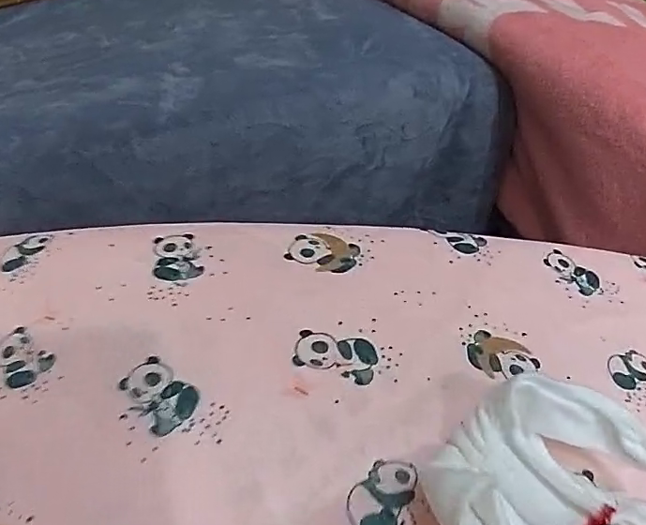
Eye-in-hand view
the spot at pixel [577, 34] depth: 51.4 centimeters
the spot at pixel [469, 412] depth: 22.2 centimeters
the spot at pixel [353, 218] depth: 54.4 centimeters
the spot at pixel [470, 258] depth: 29.7 centimeters
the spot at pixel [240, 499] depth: 18.5 centimeters
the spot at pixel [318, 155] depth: 48.1 centimeters
